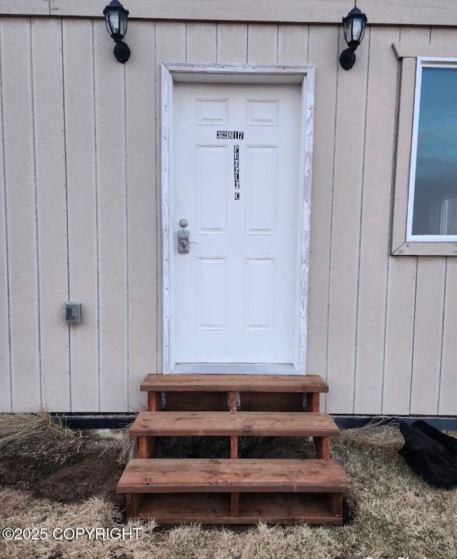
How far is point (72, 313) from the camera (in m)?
2.37
